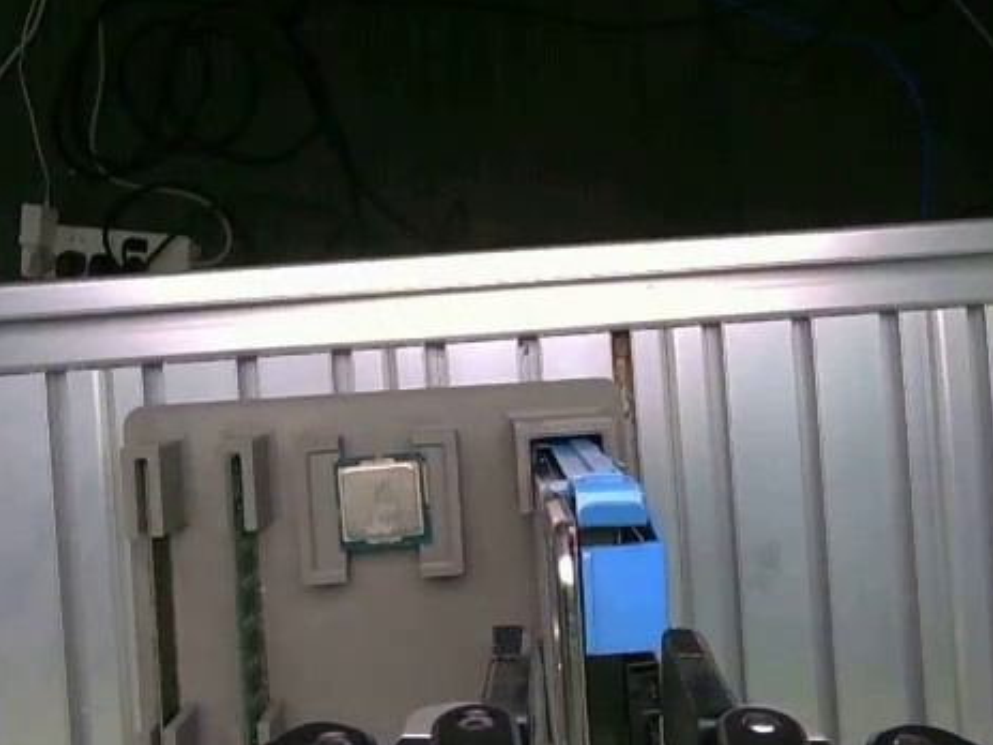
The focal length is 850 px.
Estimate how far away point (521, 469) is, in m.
0.325
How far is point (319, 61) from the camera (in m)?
1.184
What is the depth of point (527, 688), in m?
0.126
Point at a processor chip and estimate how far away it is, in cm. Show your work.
Position in the image: (379, 487)
Opposite edges: (379, 456), (386, 546)
Span in pixels = √((386 − 379)² + (546 − 456)²) = 90 px
Real span ≈ 3.6 cm
Depth = focal length × real span / span in pixels = 850 × 3.6 / 90 = 34.0 cm
